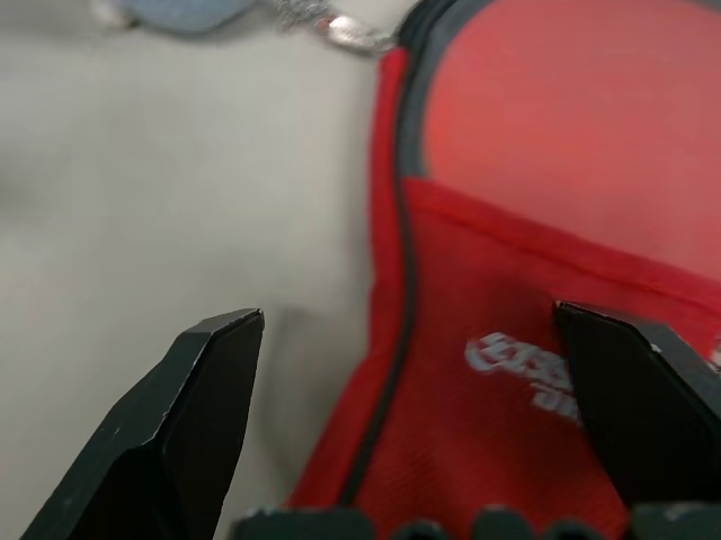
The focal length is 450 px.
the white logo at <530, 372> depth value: 9.6 centimeters.
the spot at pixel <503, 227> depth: 11.1 centimeters.
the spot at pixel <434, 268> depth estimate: 10.7 centimeters.
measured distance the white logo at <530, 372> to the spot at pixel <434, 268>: 3.2 centimeters.
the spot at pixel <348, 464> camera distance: 8.7 centimeters.
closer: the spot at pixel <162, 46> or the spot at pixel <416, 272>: The spot at pixel <416, 272>.
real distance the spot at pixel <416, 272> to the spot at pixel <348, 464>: 4.5 centimeters.
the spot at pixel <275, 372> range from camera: 11.2 centimeters.
